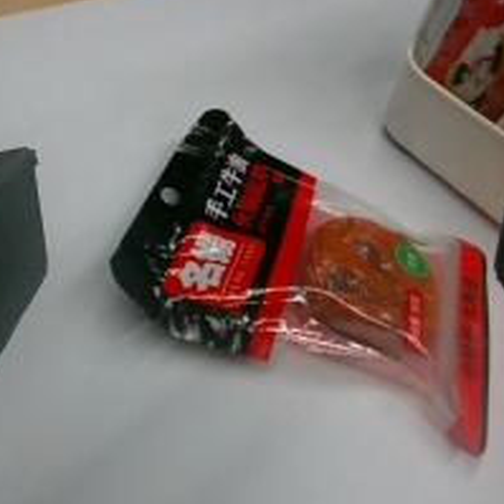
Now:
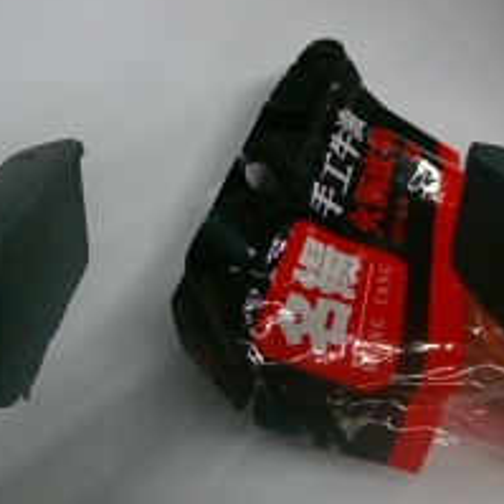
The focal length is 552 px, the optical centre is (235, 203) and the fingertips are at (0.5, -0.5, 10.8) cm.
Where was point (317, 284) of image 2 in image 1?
[206, 256]
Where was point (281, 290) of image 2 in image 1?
[182, 259]
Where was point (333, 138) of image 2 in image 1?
[223, 171]
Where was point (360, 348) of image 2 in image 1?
[228, 287]
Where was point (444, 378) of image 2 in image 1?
[279, 297]
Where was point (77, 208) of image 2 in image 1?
[31, 214]
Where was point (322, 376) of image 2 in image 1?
[203, 302]
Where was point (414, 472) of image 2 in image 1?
[265, 359]
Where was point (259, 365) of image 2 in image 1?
[165, 298]
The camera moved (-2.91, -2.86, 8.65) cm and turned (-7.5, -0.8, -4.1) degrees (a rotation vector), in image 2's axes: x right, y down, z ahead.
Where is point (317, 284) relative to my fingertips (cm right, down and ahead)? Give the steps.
In image 1: (206, 256)
Lens distortion: small
Corrected for the turn = (206, 256) rotated by (7.5, 0.8, 4.1) degrees = (213, 182)
Disparity in x = 213 - 317 = -104 px
Pixels from centre = 213 - 235 = -22 px
Depth = (focal length * move right - pixels from centre * move ahead) / disparity = (552 * (-2.91) - (-22) * 8.65) / (-104) = (-1606.32 - (-190.3)) / (-104) = -1416.02 / (-104) = 13.6 cm
Right of the camera = (x - centre x) * depth / focal length = (317 - 235) * 13.6 / 552 = 2.0 cm
Down from the camera = (y - centre y) * depth / focal length = (284 - 203) * 13.6 / 552 = 2.0 cm
Offset = (right, down, depth) - fingertips = (2.0, 2.0, 13.6) - (0.5, -0.5, 10.8) = (1.5, 2.5, 2.8) cm
Between the fingers? no
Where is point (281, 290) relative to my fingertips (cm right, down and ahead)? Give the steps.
In image 1: (182, 259)
Lens distortion: small
Corrected for the turn = (182, 259) rotated by (7.5, 0.8, 4.1) degrees = (189, 183)
Disparity in y = 183 - 290 = -107 px
Pixels from centre = 183 - 203 = -20 px
Depth = (focal length * move down - pixels from centre * move ahead) / disparity = (552 * (-2.86) - (-20) * 8.65) / (-107) = (-1578.72 - (-173)) / (-107) = -1405.72 / (-107) = 13.1 cm
Right of the camera = (x - centre x) * depth / focal length = (281 - 235) * 13.1 / 552 = 1.1 cm
Down from the camera = (y - centre y) * depth / focal length = (290 - 203) * 13.1 / 552 = 2.1 cm
Offset = (right, down, depth) - fingertips = (1.1, 2.1, 13.1) - (0.5, -0.5, 10.8) = (0.6, 2.6, 2.3) cm
Between the fingers? no
